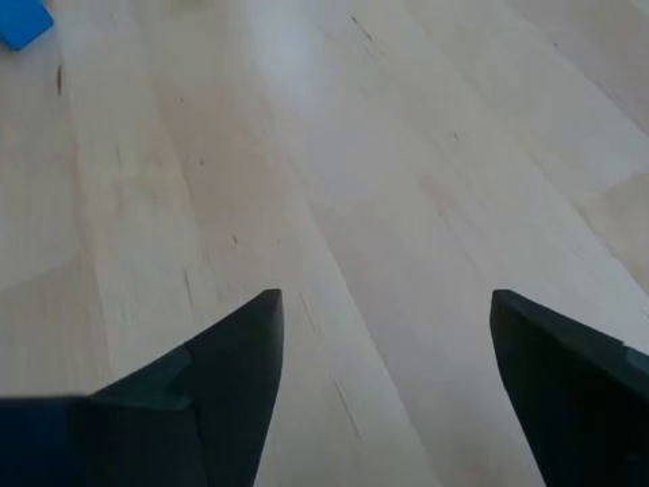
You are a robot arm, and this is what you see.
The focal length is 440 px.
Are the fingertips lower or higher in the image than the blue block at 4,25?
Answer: In the image, the fingertips appear lower than the blue block at 4,25.
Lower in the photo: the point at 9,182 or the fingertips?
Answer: The fingertips are lower in the photo.
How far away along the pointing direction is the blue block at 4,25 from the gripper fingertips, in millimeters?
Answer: 187 mm forward.
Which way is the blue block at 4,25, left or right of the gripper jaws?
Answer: Hmm, left.
